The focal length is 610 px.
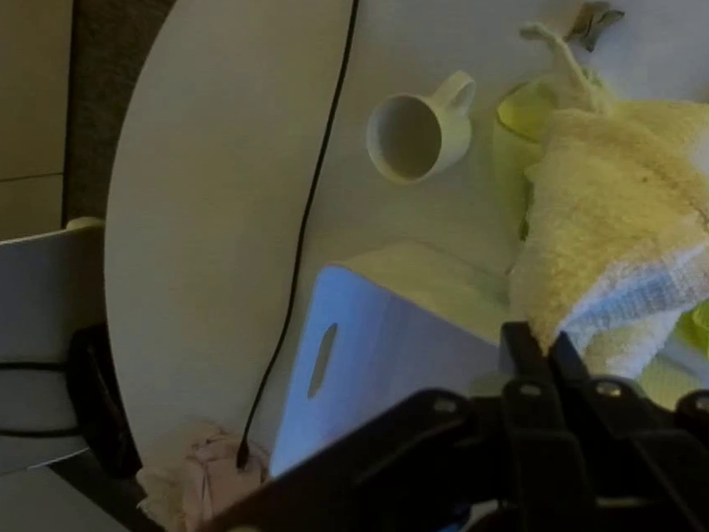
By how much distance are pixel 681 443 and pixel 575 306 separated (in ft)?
0.17

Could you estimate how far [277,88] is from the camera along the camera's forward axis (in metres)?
0.77

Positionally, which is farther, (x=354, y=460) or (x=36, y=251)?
(x=36, y=251)

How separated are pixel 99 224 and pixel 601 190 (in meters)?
1.14

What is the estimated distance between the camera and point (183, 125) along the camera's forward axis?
34.52 inches

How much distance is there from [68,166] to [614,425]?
7.409ft

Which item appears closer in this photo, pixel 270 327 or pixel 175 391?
pixel 270 327

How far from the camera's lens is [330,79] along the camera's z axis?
727mm

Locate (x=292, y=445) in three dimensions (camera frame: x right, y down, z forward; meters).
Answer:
(-0.070, 0.207, 0.708)

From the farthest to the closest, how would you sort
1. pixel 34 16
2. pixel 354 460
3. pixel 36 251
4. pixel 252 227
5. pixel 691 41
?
pixel 34 16 > pixel 36 251 > pixel 252 227 > pixel 691 41 > pixel 354 460

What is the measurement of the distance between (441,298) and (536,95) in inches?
9.00

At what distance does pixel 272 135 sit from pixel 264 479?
503 millimetres

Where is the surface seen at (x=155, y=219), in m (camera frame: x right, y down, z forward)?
(-0.295, -0.069, 0.959)

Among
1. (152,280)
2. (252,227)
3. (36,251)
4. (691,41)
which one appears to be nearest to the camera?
(691,41)

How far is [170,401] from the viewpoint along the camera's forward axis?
41.48 inches

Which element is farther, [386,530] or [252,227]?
[252,227]

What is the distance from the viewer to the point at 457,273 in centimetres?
62.2

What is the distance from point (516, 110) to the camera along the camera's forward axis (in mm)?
608

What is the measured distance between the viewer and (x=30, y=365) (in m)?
1.18

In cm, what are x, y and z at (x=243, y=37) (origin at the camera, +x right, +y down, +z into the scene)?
(-13.5, -28.3, 78.3)

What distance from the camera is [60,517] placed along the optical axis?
2212 millimetres

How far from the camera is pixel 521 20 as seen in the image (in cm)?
58.6

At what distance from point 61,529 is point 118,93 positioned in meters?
1.45
